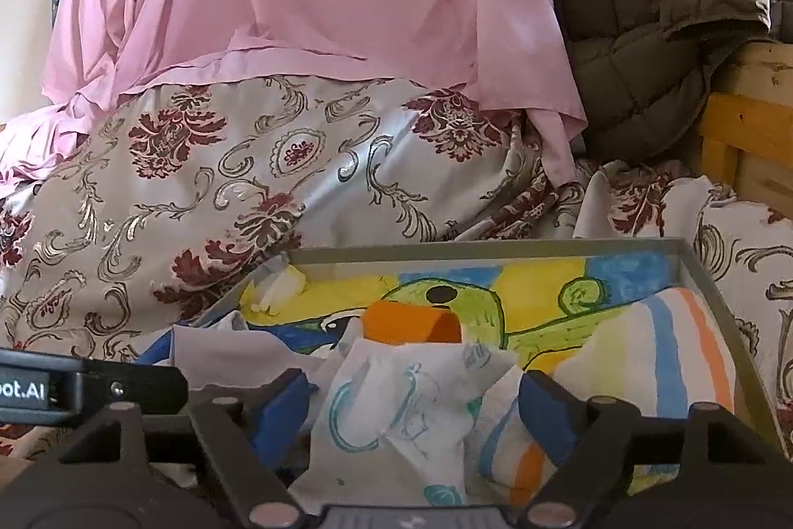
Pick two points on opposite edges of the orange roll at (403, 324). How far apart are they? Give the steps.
True span ≈ 5.0 cm
Opposite edges: (360, 319), (461, 332)
Span in pixels = √((461 − 360)² + (332 − 319)²) = 102 px
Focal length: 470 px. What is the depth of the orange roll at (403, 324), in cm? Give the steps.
Depth = focal length × true span / span in pixels = 470 × 5.0 / 102 = 23.0 cm
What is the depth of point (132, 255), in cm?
40.7
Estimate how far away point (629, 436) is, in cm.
7.5
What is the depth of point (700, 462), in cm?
6.1
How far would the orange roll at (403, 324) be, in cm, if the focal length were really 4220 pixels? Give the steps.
Depth = focal length × true span / span in pixels = 4220 × 5.0 / 102 = 206.9 cm
